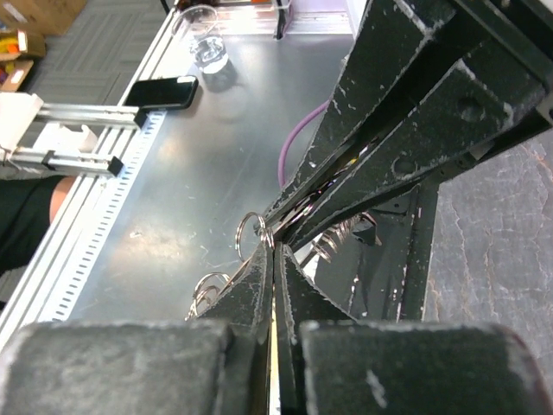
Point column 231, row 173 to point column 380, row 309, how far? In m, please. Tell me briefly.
Around 0.312 m, point to point.

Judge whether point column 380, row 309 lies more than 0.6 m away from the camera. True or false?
False.

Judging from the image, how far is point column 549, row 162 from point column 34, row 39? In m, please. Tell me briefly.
About 2.900 m apart.

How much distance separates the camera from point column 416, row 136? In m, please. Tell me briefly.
0.118 m, roughly.

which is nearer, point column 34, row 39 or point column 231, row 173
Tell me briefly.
Point column 231, row 173.

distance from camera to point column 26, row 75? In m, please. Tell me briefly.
Estimated at 2.415 m.

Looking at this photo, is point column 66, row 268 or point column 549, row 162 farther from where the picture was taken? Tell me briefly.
Point column 66, row 268.

